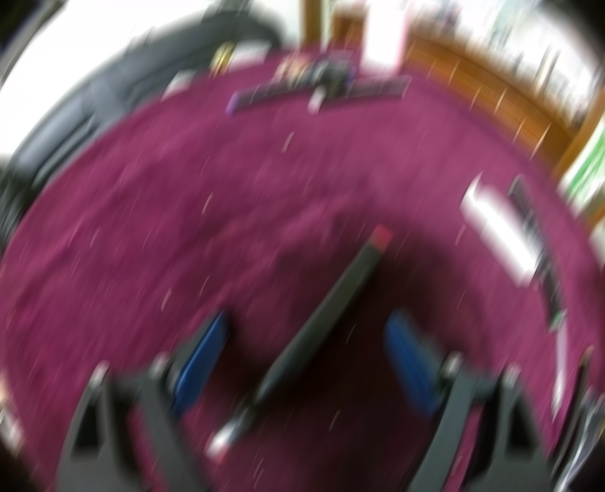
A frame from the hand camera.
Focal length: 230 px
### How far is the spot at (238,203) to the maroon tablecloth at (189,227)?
39 millimeters

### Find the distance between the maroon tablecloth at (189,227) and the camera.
148 millimeters

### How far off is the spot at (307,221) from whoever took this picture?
147 millimeters

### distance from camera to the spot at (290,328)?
119 millimeters

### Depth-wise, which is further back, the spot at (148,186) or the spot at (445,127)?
the spot at (445,127)

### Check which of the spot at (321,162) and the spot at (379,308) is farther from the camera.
the spot at (321,162)

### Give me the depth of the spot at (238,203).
156 millimeters

